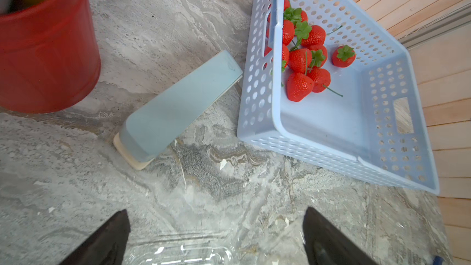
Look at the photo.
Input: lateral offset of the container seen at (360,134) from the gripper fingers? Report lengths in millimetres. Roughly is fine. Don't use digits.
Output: two hundred eighty-four millimetres to the right
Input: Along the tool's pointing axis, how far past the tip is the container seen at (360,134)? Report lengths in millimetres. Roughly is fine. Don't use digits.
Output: two hundred forty millimetres
